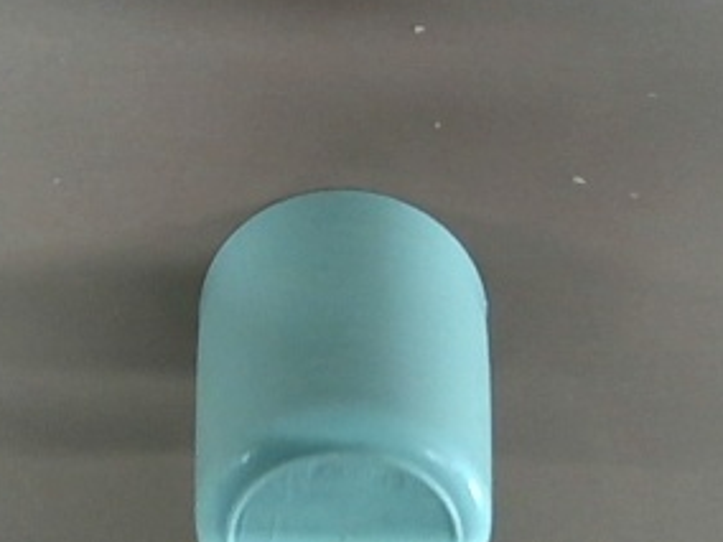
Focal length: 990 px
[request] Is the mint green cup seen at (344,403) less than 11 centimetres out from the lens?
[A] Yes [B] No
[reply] B
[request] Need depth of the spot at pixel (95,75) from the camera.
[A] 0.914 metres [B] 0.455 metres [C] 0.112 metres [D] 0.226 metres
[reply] D
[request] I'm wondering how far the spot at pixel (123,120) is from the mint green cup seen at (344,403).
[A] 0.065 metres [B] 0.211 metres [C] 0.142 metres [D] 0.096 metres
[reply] D
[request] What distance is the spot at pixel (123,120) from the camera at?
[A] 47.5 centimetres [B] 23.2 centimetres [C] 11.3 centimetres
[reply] B
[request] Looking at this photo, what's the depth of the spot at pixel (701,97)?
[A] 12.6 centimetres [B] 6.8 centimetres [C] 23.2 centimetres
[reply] C
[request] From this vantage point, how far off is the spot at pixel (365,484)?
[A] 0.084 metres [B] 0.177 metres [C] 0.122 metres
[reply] B
